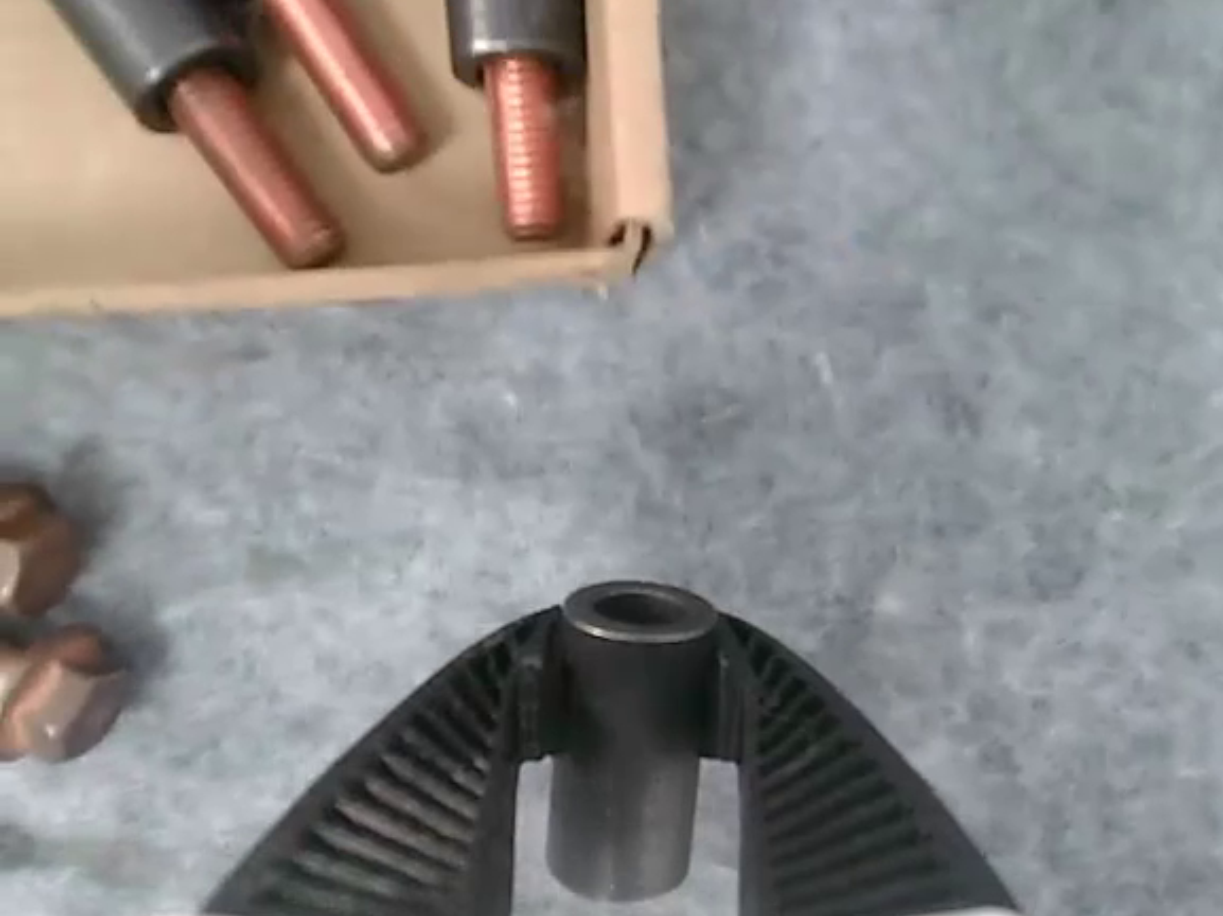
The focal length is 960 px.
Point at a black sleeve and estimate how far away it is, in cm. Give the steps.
Location: (630, 751)
Edge pixels: (632, 899), (649, 583)
Size in pixels = √((649 − 632)² + (899 − 583)²) = 316 px
Real size ≈ 3.9 cm
Depth = focal length × real size / size in pixels = 960 × 3.9 / 316 = 11.8 cm
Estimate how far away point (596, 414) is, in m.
0.147
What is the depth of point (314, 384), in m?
0.145
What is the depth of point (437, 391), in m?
0.146
